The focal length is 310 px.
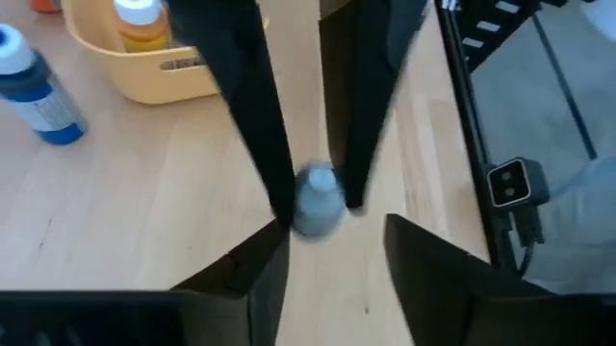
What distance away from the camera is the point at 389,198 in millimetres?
318

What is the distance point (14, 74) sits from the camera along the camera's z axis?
186 millimetres

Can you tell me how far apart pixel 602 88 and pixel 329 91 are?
2671 mm

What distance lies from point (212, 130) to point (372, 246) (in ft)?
0.614

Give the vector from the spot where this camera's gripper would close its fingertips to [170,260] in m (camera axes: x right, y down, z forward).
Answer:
(-0.119, 0.047, 0.131)

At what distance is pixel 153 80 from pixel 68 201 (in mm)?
115

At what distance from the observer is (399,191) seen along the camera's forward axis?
0.325 m

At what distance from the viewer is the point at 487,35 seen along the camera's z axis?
636mm

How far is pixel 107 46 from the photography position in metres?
0.300

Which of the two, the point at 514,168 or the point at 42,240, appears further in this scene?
the point at 514,168

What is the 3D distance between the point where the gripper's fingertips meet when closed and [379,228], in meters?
0.202

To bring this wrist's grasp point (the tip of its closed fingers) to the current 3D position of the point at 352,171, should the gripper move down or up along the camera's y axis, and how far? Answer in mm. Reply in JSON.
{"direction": "up", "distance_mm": 20}

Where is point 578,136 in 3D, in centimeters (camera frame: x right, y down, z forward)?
(151.9, -22.4, 174.7)

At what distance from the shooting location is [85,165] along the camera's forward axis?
25.2 centimetres

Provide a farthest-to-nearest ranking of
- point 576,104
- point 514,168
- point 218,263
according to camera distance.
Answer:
1. point 576,104
2. point 514,168
3. point 218,263

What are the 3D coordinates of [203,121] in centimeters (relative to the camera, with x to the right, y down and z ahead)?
(-10.2, -5.2, 29.7)

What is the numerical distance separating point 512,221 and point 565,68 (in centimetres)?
225.1

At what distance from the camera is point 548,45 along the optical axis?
6.680ft

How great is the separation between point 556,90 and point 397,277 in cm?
238.4

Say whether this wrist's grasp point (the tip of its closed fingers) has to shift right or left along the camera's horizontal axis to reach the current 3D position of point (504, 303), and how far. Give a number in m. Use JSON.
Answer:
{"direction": "right", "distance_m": 0.022}

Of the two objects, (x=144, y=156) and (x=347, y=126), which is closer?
(x=347, y=126)

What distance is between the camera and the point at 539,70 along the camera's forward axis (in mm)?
1914

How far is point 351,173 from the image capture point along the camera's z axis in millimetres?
82

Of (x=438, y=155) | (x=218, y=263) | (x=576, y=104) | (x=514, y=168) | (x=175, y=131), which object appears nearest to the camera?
(x=218, y=263)

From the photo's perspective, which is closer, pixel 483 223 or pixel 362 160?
pixel 362 160

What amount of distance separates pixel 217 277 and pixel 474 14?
2.337 ft

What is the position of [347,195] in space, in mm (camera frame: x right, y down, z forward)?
(10, 5, 86)
